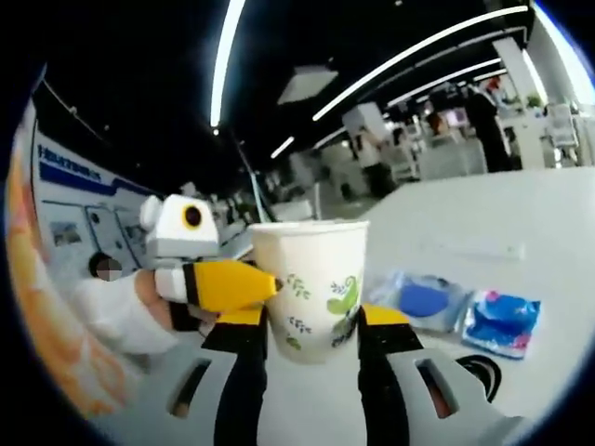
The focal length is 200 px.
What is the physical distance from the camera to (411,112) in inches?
112.23

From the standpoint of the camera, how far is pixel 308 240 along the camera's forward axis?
0.248 feet

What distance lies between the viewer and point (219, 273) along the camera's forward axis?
0.284ft

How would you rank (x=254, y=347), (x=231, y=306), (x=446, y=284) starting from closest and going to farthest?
1. (x=254, y=347)
2. (x=231, y=306)
3. (x=446, y=284)

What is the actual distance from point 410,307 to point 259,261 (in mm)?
338

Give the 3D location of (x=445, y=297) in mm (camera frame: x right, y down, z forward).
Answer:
(253, 149, 276)

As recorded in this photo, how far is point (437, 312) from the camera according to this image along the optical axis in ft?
0.856

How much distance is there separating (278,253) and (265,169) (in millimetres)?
5390

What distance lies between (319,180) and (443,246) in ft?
15.512

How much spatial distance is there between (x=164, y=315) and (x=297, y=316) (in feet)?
0.518

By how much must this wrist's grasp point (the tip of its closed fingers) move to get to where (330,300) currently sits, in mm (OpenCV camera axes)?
(-2, -18, -46)

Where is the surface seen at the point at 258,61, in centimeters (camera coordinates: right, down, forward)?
(-72.7, -228.0, 215.4)

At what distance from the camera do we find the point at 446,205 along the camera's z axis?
603 millimetres

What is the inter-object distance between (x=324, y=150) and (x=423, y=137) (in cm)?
242.2

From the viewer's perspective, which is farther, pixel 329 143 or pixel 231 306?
pixel 329 143

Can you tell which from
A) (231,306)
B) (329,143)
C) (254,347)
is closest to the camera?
(254,347)

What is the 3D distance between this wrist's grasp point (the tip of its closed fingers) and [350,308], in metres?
0.042

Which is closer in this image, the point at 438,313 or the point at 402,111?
the point at 438,313

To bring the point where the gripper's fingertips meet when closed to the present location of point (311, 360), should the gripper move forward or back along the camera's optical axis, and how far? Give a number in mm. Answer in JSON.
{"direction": "back", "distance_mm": 39}

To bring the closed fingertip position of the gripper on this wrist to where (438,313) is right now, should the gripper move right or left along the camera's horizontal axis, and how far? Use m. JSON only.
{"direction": "right", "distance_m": 0.215}

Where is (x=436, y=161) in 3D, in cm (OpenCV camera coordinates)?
(73.7, -32.3, 93.1)

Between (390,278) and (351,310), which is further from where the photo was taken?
(390,278)

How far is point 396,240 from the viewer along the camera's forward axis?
1.907 feet

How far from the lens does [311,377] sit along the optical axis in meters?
0.258

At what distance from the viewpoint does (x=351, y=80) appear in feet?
11.173

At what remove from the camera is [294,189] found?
5172mm

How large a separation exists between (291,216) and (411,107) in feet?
9.507
